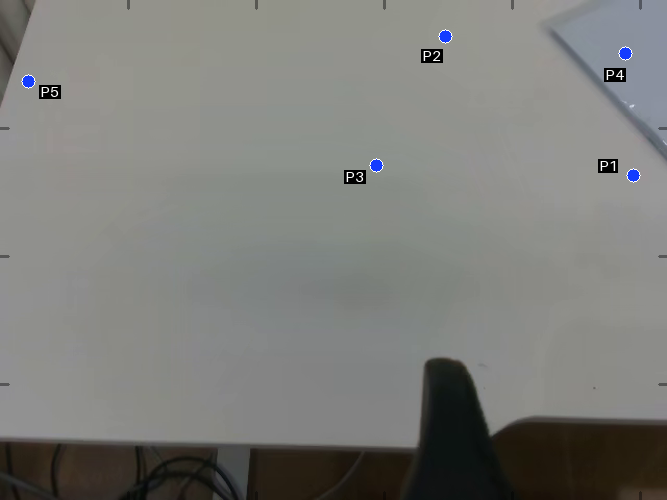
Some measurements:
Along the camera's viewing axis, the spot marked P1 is 54.5 cm out.
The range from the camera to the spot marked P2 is 61.0 cm.
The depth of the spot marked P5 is 58.5 cm.
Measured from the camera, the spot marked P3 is 54.9 cm away.
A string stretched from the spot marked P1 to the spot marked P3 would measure 21.6 cm.
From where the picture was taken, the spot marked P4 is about 60.0 cm away.
